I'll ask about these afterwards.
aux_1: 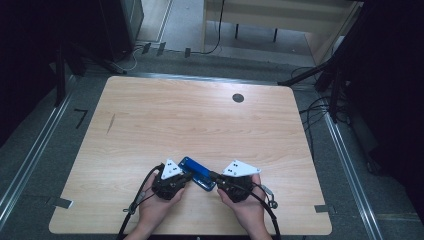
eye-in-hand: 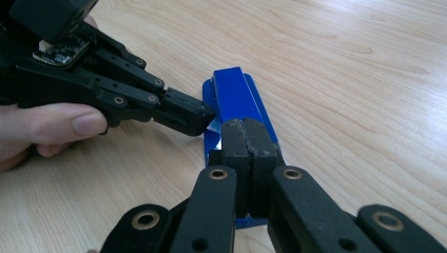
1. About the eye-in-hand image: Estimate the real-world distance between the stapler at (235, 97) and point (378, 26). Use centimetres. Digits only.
22
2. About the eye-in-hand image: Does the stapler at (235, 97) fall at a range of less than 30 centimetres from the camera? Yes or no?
yes
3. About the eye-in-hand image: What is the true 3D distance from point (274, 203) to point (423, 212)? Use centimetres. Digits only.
13
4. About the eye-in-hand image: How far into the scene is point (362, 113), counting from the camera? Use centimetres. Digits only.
19
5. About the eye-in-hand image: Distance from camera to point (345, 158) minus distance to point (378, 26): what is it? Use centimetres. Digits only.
-9
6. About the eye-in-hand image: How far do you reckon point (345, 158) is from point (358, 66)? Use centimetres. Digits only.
11
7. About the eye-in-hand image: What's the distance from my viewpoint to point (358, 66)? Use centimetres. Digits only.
23
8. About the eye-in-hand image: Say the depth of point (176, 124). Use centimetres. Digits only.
17
